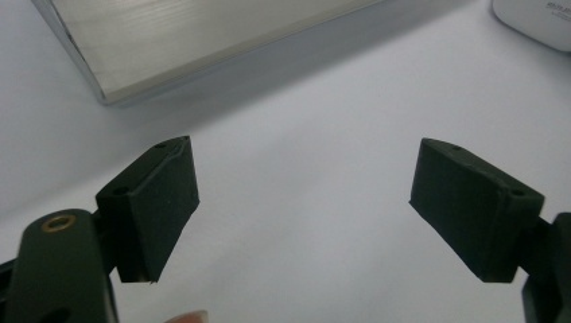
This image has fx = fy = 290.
(1) camera to the spot at pixel (151, 88) distance pls
A. 440 millimeters
B. 206 millimeters
Solution: B
(2) camera to the spot at pixel (383, 190) distance pls
A. 210 millimeters
B. 451 millimeters
Solution: A
(3) camera to the spot at pixel (437, 228) distance pls
A. 96 millimeters
B. 66 millimeters
C. 139 millimeters
D. 202 millimeters
Solution: A
